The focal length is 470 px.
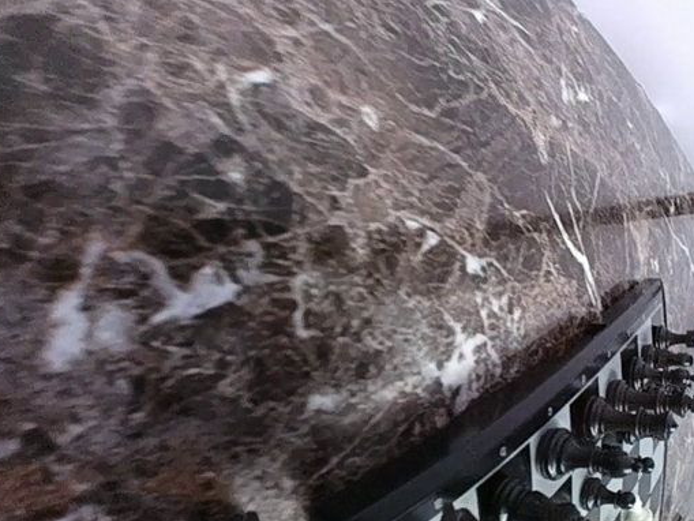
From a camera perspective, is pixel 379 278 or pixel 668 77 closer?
pixel 379 278

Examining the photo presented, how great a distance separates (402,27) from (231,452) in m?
0.141

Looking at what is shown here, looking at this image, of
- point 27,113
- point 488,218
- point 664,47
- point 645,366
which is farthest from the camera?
point 664,47

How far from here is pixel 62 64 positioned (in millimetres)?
82

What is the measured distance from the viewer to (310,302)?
0.115m

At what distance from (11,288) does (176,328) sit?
0.117 ft

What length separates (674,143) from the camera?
42.1cm

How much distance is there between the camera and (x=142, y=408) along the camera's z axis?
0.087 metres

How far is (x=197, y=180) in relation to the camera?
100 millimetres

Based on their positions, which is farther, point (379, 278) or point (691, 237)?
point (691, 237)

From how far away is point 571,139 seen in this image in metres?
0.224

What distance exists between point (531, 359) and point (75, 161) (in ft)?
0.560

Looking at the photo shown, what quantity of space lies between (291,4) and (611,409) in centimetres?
18.5

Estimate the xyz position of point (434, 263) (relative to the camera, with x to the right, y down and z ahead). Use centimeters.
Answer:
(2.7, 0.1, 14.4)

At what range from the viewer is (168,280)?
9.4 centimetres

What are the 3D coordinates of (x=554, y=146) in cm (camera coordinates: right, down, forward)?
(10.0, -5.6, 20.8)

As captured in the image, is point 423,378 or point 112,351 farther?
point 423,378

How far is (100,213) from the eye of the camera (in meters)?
0.086

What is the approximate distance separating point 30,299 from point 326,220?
7.3 centimetres

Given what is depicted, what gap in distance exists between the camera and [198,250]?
3.87 inches

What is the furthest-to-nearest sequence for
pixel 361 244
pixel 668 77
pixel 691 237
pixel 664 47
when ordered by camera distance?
1. pixel 691 237
2. pixel 668 77
3. pixel 664 47
4. pixel 361 244

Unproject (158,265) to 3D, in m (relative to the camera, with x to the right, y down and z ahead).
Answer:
(-0.039, 0.001, 0.093)
